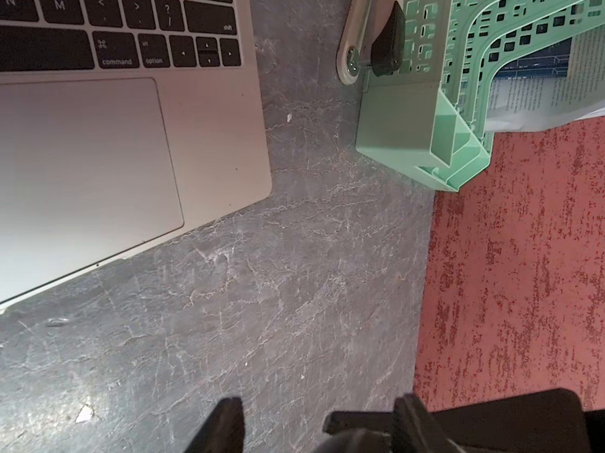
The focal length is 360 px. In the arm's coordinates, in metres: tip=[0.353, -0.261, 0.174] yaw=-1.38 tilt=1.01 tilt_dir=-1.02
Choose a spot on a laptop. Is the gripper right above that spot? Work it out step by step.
Laptop: at (38, 128)
Going straight down, the gripper lands at: (61, 288)
Error right in the image ≈ -0.002 m
Error up in the image ≈ 0.074 m
Image right, in the arm's axes = (cos(yaw), sin(yaw)) = (cos(-1.38), sin(-1.38)) = (0.190, -0.982)
Image up, in the arm's axes = (-sin(yaw), cos(yaw)) = (0.982, 0.190)
Move = error right × image right + error up × image up = -0.002 × (0.190, -0.982) + 0.074 × (0.982, 0.190) = (0.072, 0.016) m
Goal = tip + move = (0.353, -0.261) + (0.072, 0.016) = (0.425, -0.245) m
Distance to move = √(0.072² + 0.016²) = 0.074 m
Lined up (within 0.02 m)? 0.074 ≥ 0.02, so no
